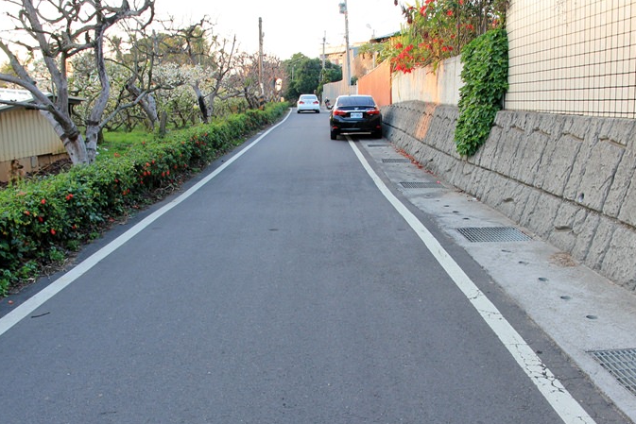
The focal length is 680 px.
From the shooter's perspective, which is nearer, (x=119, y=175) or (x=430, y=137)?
(x=119, y=175)

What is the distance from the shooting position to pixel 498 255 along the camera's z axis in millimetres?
7045

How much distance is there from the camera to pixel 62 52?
1298cm

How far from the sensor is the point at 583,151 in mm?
7258

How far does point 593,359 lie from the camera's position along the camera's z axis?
4.32m

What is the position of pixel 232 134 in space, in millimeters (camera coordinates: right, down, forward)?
(-2878, -2609, 22978)

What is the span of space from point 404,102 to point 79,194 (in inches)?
615

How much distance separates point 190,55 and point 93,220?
1278 cm

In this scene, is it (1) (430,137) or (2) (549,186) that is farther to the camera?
(1) (430,137)

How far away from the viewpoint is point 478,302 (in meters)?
5.52

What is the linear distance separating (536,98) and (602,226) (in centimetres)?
347

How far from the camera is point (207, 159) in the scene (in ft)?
56.1

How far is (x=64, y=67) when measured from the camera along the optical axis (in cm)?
1356

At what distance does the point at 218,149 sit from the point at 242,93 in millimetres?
18074

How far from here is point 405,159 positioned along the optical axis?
56.4 ft

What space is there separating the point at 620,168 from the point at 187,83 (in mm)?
26919

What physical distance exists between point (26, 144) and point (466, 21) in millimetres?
13735

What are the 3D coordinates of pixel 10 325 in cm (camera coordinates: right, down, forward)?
(-236, 87, 515)

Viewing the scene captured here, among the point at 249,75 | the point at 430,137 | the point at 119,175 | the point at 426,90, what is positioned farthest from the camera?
the point at 249,75

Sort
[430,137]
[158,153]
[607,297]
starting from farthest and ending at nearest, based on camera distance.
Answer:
[430,137], [158,153], [607,297]

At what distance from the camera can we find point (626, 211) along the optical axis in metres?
6.00

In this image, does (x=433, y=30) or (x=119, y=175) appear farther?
(x=433, y=30)

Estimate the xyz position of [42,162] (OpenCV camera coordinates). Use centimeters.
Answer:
(-898, -160, 2213)
